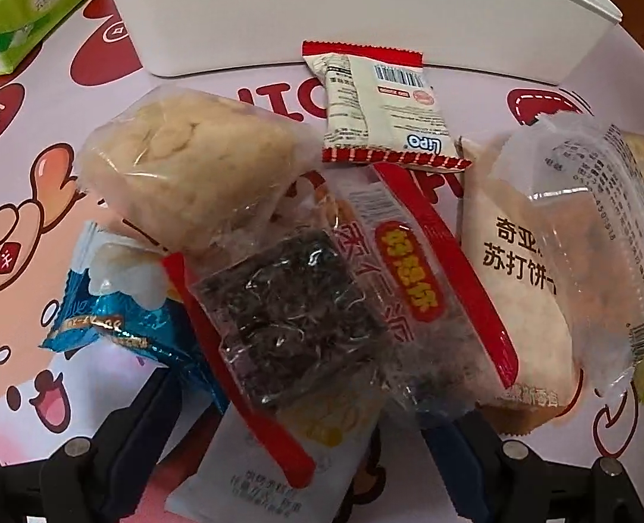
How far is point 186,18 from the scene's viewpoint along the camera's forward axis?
13.4 cm

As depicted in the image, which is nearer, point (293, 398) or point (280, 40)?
point (293, 398)

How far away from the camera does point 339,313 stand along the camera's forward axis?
0.316 ft

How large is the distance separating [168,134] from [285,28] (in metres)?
0.087

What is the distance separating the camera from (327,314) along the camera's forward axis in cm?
9.6

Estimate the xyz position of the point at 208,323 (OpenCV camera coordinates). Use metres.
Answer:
(-0.030, 0.016, 0.093)

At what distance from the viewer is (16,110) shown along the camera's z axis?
158mm

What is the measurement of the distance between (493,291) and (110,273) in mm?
134

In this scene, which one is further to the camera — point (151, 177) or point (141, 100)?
point (141, 100)

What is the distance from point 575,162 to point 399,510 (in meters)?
0.139

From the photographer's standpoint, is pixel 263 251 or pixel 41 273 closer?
pixel 263 251

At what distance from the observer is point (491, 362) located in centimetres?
9.1

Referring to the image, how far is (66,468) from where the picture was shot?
0.182 feet

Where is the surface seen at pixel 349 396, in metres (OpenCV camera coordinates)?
(0.008, 0.037, 0.095)

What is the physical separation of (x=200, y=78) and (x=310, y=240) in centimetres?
13.0

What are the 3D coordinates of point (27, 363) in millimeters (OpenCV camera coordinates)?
(-118, 40, 108)

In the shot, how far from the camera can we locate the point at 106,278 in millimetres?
101

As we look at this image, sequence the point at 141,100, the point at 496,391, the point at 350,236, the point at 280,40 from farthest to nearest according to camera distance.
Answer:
the point at 280,40 → the point at 141,100 → the point at 350,236 → the point at 496,391

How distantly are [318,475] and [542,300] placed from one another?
108 mm

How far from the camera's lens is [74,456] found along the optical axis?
0.059m

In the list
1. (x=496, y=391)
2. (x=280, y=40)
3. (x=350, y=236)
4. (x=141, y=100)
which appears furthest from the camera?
(x=280, y=40)

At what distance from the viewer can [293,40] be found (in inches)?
6.45

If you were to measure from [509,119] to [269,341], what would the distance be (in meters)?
0.194
